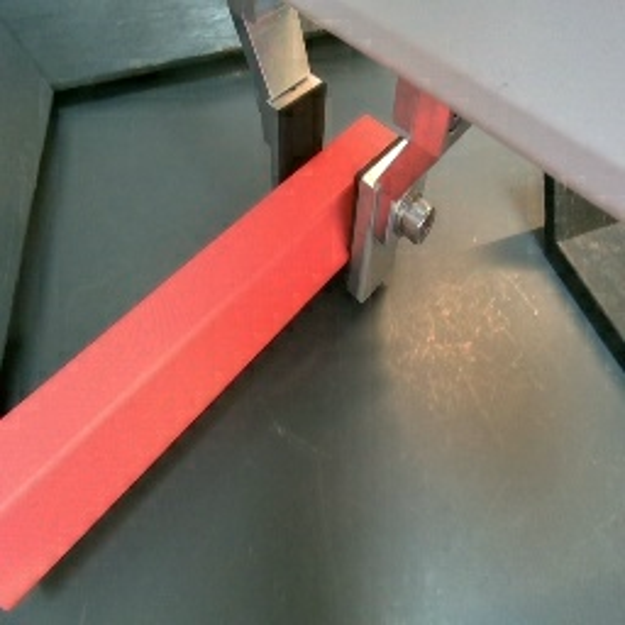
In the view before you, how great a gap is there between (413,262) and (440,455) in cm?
6.1

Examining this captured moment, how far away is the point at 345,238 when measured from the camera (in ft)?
0.45

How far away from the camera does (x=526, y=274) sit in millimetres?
150

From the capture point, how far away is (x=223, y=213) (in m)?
0.17

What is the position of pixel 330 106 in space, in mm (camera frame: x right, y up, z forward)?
(14, 84, 205)

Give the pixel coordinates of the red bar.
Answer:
(172, 369)

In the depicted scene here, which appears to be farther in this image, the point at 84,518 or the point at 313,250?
the point at 313,250

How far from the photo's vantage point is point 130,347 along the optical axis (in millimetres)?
104

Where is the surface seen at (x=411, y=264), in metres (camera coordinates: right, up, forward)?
(0.043, 0.015, 0.153)

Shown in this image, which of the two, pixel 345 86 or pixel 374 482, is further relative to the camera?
pixel 345 86

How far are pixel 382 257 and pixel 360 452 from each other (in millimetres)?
51

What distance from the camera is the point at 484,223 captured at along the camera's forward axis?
0.16 meters

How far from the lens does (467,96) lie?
2.61 inches

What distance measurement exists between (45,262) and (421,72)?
0.514 feet

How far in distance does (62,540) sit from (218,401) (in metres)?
0.05

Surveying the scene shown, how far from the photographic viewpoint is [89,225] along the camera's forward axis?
0.17m

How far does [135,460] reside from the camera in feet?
0.35

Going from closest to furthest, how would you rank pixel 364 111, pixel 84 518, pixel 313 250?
1. pixel 84 518
2. pixel 313 250
3. pixel 364 111
